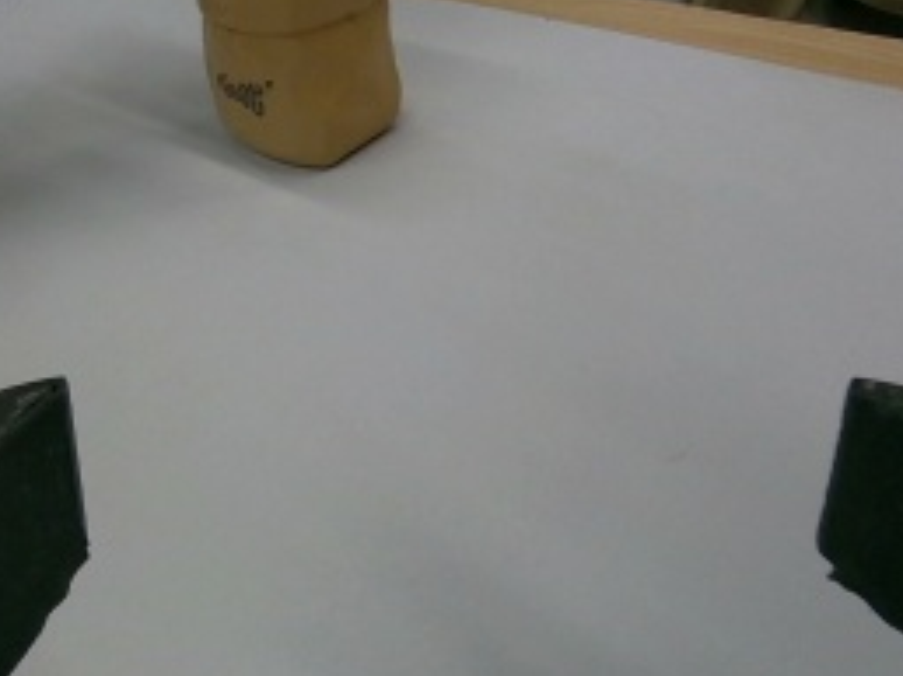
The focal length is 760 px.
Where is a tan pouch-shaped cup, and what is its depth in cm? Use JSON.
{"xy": [302, 57], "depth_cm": 28.6}
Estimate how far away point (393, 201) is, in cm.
29.5
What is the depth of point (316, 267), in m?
0.270
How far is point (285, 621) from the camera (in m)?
0.174
